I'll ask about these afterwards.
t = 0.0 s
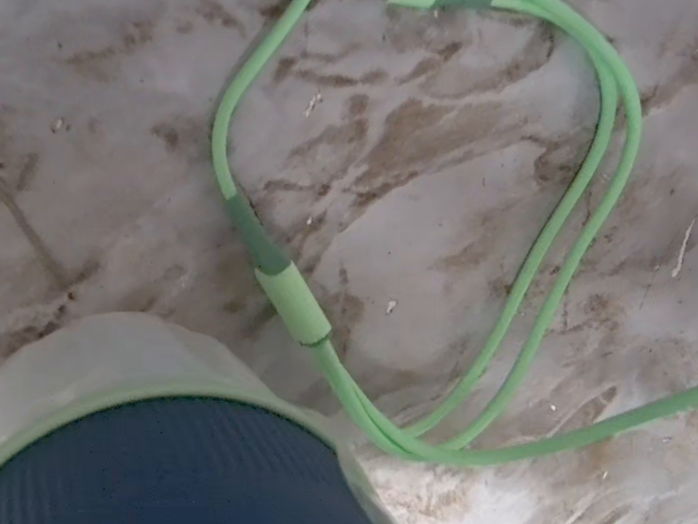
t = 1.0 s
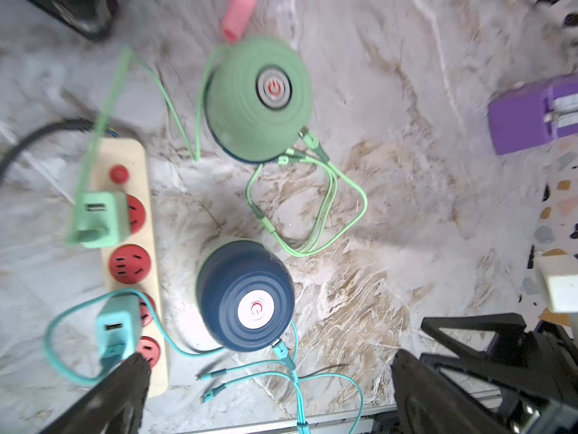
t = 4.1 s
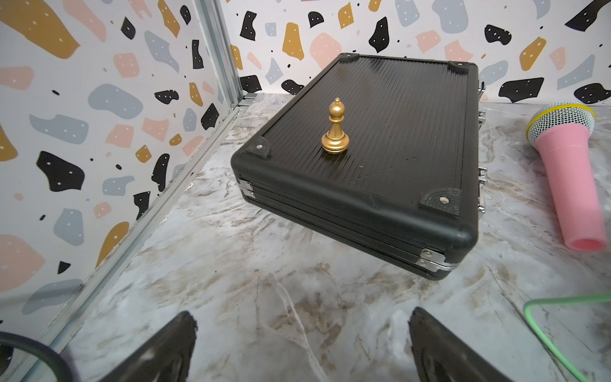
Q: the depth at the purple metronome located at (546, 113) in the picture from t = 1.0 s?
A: I'd estimate 42.4 centimeters.
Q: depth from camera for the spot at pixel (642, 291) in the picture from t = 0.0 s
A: It's 25.0 centimeters away.
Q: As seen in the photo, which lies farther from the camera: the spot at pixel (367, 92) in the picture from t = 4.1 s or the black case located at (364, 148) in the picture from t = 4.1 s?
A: The more distant is the spot at pixel (367, 92) in the picture from t = 4.1 s.
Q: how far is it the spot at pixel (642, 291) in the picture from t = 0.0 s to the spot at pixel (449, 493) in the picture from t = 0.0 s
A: 9.0 centimeters
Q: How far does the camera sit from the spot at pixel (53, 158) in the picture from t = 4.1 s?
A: The camera is 21.8 centimeters from the spot at pixel (53, 158) in the picture from t = 4.1 s.
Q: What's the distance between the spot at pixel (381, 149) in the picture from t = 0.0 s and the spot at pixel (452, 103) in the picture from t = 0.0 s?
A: Around 2.4 centimeters.
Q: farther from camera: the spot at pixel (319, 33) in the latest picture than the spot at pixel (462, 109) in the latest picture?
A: yes
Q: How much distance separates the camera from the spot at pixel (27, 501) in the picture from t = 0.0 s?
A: Roughly 7.9 centimeters from the viewpoint.
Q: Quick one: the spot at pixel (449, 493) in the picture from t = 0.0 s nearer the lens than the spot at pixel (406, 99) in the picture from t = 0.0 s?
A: no
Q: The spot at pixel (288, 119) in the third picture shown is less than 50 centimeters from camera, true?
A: yes
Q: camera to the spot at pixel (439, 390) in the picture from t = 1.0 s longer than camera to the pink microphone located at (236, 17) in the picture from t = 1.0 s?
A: no
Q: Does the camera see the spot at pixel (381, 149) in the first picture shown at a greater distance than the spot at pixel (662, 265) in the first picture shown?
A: no
